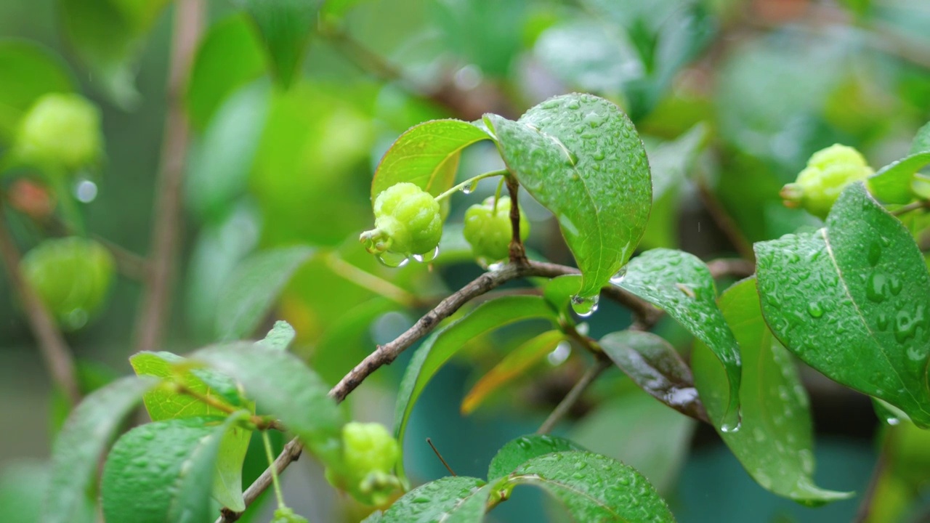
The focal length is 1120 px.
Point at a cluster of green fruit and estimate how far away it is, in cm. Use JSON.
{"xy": [424, 225], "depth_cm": 17.1}
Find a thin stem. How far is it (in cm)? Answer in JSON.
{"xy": [574, 394], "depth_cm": 20.1}
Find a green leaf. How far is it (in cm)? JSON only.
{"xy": [763, 403], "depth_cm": 19.6}
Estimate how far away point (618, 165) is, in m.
0.163
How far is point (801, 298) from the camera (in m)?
0.167
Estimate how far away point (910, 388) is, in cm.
16.3
